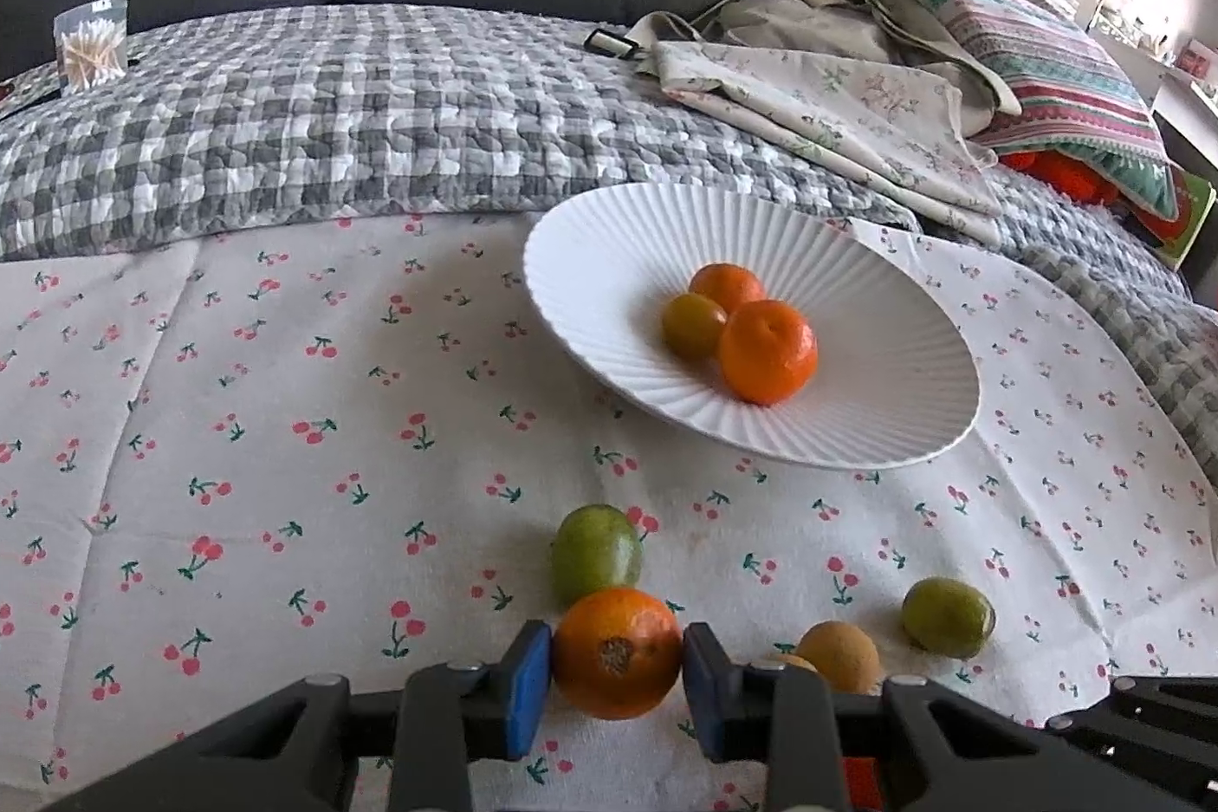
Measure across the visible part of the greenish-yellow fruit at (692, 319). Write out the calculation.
Actual size ≈ 3.0 cm
Edge pixels: (679, 360), (701, 294)
Size in the image = √((701 - 679)² + (360 - 294)²) = 70 px
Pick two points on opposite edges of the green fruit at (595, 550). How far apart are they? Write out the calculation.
Actual size ≈ 2.8 cm
Edge pixels: (550, 565), (639, 536)
Size in the image = √((639 - 550)² + (565 - 536)²) = 94 px
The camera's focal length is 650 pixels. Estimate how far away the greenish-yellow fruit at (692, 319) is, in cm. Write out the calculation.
Depth = focal length · actual size / size in the image = 650 · 3.0 / 70 = 27.9 cm
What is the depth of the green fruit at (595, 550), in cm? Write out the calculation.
Depth = focal length · actual size / size in the image = 650 · 2.8 / 94 = 19.4 cm
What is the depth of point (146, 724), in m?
0.14
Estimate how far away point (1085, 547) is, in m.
0.26
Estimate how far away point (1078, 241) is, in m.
0.51
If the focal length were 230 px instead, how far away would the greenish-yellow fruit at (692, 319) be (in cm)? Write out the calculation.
Depth = focal length · actual size / size in the image = 230 · 3.0 / 70 = 9.9 cm
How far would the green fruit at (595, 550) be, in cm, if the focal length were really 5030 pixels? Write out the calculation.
Depth = focal length · actual size / size in the image = 5030 · 2.8 / 94 = 149.8 cm
